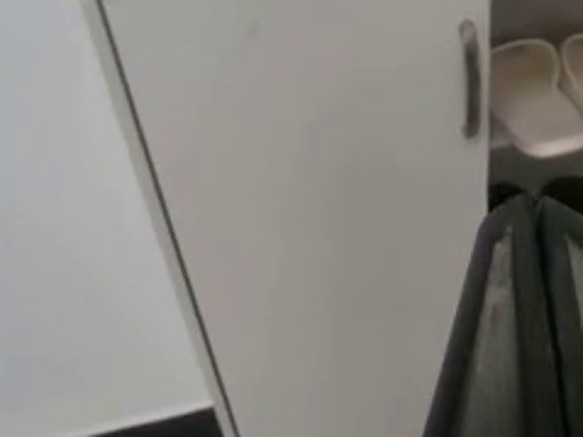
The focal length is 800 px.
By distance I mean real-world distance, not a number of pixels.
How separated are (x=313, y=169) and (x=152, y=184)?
0.103 m

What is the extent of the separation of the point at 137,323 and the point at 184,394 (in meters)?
0.135

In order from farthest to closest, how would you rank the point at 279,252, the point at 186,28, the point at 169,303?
the point at 169,303 → the point at 279,252 → the point at 186,28

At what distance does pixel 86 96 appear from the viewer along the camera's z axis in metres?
0.803

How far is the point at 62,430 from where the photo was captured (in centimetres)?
106.0

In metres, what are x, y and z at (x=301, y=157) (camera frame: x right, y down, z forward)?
(0.008, -0.040, 0.551)

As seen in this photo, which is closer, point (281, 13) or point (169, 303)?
point (281, 13)

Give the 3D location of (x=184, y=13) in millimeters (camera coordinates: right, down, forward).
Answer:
(-57, -115, 482)

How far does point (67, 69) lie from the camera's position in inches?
30.95

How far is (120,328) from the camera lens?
97.8 centimetres

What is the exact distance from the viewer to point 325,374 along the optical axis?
2.241ft

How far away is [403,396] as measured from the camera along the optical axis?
725mm

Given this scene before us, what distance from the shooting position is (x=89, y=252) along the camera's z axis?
2.981 ft

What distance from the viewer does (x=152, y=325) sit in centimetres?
98.3

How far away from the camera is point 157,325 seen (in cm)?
98.5

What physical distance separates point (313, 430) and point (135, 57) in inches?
14.98

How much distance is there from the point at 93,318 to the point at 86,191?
172 mm

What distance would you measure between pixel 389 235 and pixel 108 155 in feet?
1.136

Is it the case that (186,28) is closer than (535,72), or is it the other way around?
(186,28)

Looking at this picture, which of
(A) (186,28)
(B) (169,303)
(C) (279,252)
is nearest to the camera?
(A) (186,28)

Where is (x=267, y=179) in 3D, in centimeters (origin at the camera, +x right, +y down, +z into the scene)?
(-1.4, -2.6, 55.6)

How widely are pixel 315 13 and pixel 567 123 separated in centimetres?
26.3
